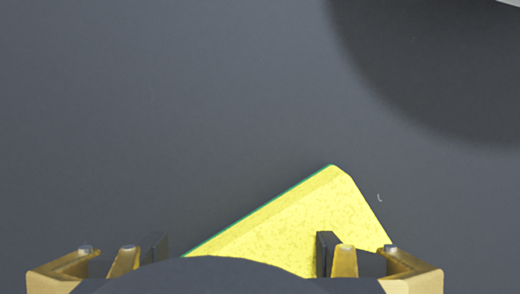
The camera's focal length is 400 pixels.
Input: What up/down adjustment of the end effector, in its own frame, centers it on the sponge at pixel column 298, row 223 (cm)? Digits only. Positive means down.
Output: -1.2
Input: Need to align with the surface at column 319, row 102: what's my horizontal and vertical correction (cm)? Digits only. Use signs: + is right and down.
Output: 3.7, -6.2
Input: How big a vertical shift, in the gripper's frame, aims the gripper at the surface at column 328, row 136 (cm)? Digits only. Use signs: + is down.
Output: -4.5
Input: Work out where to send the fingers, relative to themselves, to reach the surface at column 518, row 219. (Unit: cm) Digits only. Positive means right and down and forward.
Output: 13.9, -0.3, 4.1
